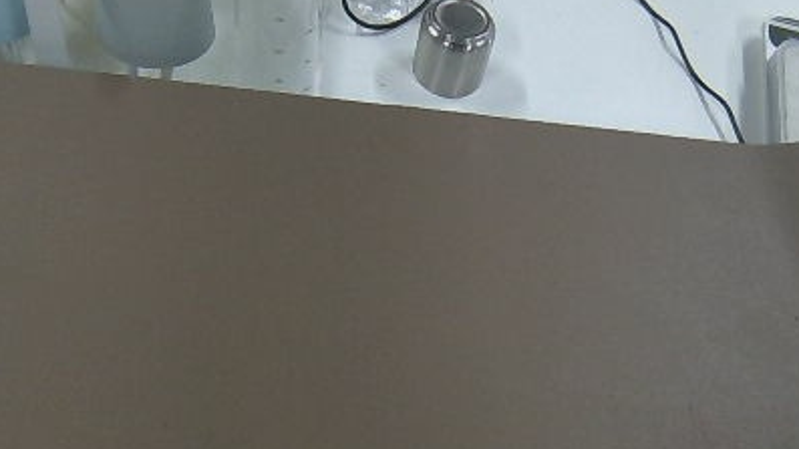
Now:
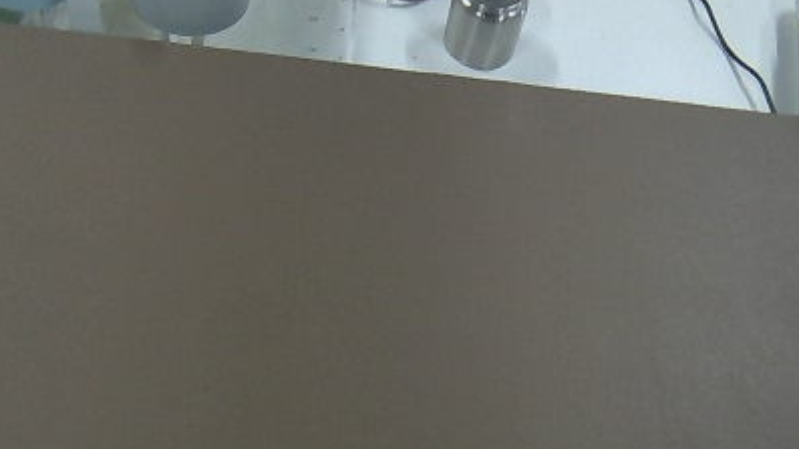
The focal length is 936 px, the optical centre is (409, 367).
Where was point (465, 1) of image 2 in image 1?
[433, 31]
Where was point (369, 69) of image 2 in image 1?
[333, 102]
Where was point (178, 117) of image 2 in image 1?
[141, 152]
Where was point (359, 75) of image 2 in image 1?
[323, 108]
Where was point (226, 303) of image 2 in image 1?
[186, 338]
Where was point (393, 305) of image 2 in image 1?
[353, 339]
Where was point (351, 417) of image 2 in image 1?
out of view
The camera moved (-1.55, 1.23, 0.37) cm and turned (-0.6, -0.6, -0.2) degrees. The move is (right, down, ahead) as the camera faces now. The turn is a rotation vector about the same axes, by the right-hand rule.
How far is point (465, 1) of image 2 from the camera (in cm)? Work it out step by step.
In image 1: (433, 31)
Lens distortion: small
Corrected for the turn = (433, 31) rotated by (0.6, 0.6, 0.2) degrees = (444, 20)
Disparity in x = 444 − 465 = -21 px
Pixels from centre = 444 − 409 = 35 px
Depth = (focal length × move right − pixels from centre × move ahead) / disparity = (936 × (-1.55) − 35 × 0.37) / (-21) = (-1450.8 − 12.95) / (-21) = -1463.75 / (-21) = 69.7 cm
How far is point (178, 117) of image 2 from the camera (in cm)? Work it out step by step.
In image 1: (141, 152)
Lens distortion: small
Corrected for the turn = (141, 152) rotated by (0.6, 0.6, 0.2) degrees = (152, 141)
Disparity in x = 152 − 178 = -26 px
Pixels from centre = 152 − 409 = -257 px
Depth = (focal length × move right − pixels from centre × move ahead) / disparity = (936 × (-1.55) − (-257) × 0.37) / (-26) = (-1450.8 − (-95.09)) / (-26) = -1355.71 / (-26) = 52.1 cm
